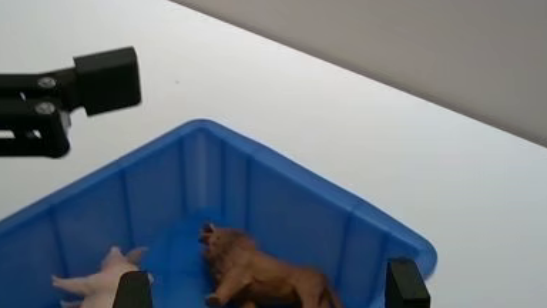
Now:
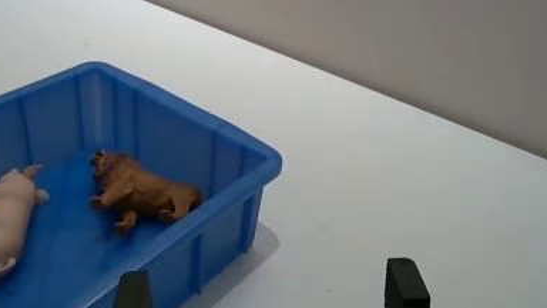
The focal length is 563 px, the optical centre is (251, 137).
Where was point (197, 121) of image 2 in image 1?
[326, 199]
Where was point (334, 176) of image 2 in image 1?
[475, 247]
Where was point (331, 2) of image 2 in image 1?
[454, 32]
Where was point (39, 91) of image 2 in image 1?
[142, 160]
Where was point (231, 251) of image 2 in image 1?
out of view
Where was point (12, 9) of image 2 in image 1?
[99, 43]
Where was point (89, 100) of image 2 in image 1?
[193, 162]
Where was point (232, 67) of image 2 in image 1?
[340, 107]
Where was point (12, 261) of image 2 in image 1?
out of view
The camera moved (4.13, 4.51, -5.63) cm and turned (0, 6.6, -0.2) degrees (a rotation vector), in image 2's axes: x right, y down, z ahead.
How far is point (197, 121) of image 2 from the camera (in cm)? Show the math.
Same point in image 1: (326, 199)
Lens distortion: small
Without the rotation = (326, 199) rotated by (0, -6.6, 0.2) degrees = (260, 199)
Shift in y = 199 - 121 = 78 px
Pixels from centre = 199 - 137 = 62 px
Depth = (focal length * move down - pixels from centre * move ahead) / shift = (563 * 4.51 - 62 * (-5.63)) / 78 = (2539.13 - (-349.06)) / 78 = 2888.19 / 78 = 37.0 cm
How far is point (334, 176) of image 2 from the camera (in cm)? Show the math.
Same point in image 1: (475, 247)
Lens distortion: small
Without the rotation = (475, 247) rotated by (0, -6.6, 0.2) degrees = (403, 244)
Shift in x = 403 - 334 = 69 px
Pixels from centre = 403 - 251 = 152 px
Depth = (focal length * move right - pixels from centre * move ahead) / shift = (563 * 4.13 - 152 * (-5.63)) / 69 = (2325.19 - (-855.76)) / 69 = 3180.95 / 69 = 46.1 cm
